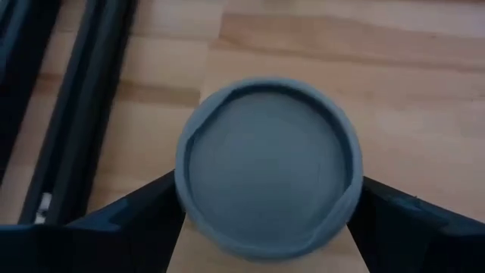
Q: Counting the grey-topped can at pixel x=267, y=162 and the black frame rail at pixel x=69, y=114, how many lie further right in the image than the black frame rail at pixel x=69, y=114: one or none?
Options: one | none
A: one
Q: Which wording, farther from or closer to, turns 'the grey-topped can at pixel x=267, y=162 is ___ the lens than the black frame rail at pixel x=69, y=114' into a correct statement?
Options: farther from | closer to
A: closer to
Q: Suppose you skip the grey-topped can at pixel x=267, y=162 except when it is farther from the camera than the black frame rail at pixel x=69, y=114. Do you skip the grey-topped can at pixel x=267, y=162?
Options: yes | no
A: yes
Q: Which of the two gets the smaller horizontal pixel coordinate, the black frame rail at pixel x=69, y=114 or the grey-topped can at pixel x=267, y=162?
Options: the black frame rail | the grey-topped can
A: the black frame rail
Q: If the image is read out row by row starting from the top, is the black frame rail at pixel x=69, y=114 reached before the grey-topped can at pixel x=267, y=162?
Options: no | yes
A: yes
